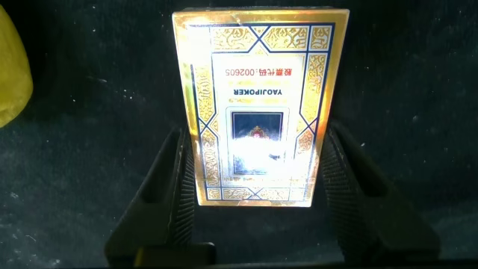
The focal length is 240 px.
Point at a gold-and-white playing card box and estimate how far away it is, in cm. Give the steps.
Pixel: (257, 67)
Edge pixels: (185, 107), (330, 107)
Apparent size = 330 - 185 = 145 px
True size ≈ 6.1 cm
Distance from the camera = focal length * true size / apparent size = 240 * 6.1 / 145 = 10.1 cm
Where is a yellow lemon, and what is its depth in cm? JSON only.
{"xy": [11, 75], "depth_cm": 8.9}
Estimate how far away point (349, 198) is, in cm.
8.2
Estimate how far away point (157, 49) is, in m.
0.10
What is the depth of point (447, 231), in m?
0.15
